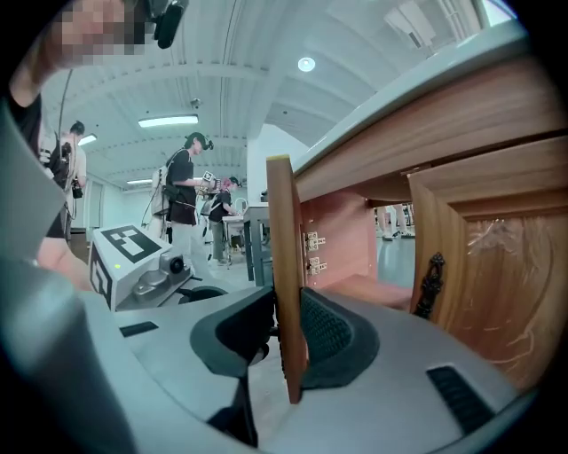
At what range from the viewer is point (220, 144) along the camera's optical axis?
9.950ft

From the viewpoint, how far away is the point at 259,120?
2.312m

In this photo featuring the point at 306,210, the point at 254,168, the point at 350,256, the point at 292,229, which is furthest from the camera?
the point at 254,168

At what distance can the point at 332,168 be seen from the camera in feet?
0.724

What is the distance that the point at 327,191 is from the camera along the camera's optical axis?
0.239m

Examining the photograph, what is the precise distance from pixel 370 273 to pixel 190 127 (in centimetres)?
397.6

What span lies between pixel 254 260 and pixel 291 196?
0.836 metres

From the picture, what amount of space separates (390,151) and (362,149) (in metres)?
0.042

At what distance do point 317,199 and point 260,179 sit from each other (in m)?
3.060

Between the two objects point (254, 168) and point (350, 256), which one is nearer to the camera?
point (350, 256)

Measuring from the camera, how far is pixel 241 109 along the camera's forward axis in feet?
7.153

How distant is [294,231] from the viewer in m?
0.100

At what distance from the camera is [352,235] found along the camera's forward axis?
1.482ft

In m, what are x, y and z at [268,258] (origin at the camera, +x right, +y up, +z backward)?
(-0.116, -0.248, -0.896)

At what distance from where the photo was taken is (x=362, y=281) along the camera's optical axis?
1.265 feet

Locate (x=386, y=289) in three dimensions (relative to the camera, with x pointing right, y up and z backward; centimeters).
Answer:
(28.9, -19.3, -30.8)

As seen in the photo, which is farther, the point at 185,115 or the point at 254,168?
the point at 254,168

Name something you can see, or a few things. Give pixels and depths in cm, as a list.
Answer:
- hinges (313,243): 38.1 cm
